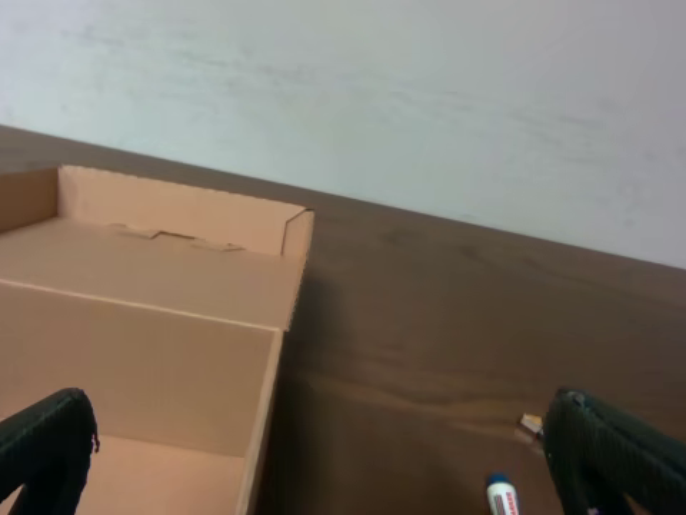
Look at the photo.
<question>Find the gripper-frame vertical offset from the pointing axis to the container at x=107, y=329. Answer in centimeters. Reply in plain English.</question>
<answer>The up/down move of the end effector in its own frame that lines it up with the container at x=107, y=329 is 6.0 cm down.</answer>
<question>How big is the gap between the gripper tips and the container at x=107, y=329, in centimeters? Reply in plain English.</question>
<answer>Distance from the claw tips to the container at x=107, y=329 is estimated at 17.4 cm.</answer>
